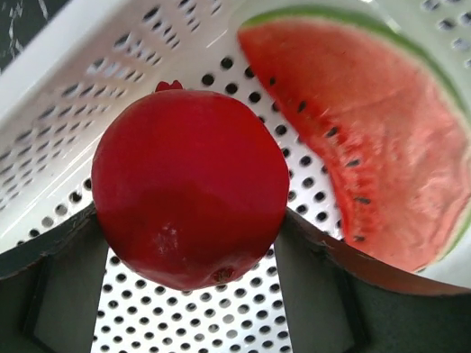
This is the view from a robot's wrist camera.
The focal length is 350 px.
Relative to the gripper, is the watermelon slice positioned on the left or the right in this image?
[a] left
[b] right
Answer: [b] right
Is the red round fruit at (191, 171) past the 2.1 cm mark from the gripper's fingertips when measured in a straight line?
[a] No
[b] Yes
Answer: [b] Yes
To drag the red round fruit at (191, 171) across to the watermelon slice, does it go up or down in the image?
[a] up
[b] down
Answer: [a] up
